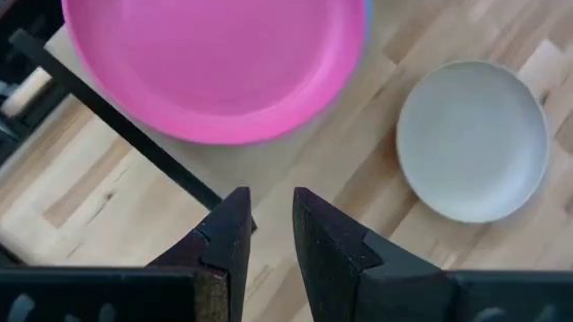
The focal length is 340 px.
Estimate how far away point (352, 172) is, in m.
0.416
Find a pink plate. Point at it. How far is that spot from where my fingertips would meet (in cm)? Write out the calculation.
Where the fingertips would meet: pixel (276, 202), depth ~ 11.0 cm
Pink plate: pixel (218, 38), depth ~ 23.0 cm
Ahead = object depth - fingertip depth = 23.0 - 11.0 = 12.0 cm
Right of the fingertips ~ -2.8 cm
Down from the fingertips ~ -9.2 cm
Total distance = sqrt(ahead**2 + right**2 + down**2) = sqrt(12.0**2 + (-2.8)**2 + (-9.2)**2) = 15.4 cm
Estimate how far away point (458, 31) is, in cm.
43.8
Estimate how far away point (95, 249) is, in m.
0.381
